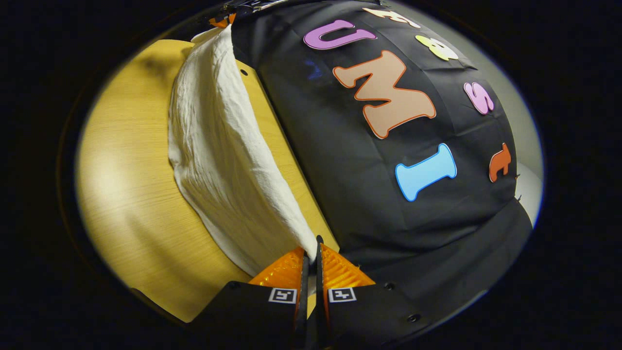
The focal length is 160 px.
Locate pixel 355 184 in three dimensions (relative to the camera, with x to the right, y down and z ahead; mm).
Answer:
(168, 24, 575)

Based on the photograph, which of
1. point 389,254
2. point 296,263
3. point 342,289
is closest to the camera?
point 342,289

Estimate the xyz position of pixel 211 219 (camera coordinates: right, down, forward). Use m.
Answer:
(-0.142, 0.066, 0.181)

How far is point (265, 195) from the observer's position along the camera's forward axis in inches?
4.36

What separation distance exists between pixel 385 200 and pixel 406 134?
0.967ft

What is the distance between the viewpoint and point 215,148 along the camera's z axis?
14.7 centimetres

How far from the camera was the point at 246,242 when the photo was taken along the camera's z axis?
17.0 centimetres

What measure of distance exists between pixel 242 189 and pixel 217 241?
131 millimetres

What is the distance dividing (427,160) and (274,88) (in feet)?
2.482

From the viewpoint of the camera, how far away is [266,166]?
0.364 feet

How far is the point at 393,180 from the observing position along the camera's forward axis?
1.715ft

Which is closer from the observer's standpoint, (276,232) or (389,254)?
(276,232)

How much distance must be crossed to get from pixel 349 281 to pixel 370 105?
641 mm

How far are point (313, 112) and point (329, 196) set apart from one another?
0.414 m

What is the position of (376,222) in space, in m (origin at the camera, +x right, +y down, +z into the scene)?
(0.264, 0.201, 0.571)

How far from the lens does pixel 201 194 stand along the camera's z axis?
6.32 inches

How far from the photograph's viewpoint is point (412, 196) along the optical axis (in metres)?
0.514

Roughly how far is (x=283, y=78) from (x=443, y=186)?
886 millimetres

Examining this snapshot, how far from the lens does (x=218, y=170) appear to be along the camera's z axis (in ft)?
0.495

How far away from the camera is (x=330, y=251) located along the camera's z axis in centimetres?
12.1

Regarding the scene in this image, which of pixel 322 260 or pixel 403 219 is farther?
pixel 403 219

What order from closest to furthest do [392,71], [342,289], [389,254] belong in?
[342,289]
[392,71]
[389,254]

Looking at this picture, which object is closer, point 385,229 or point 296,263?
point 296,263
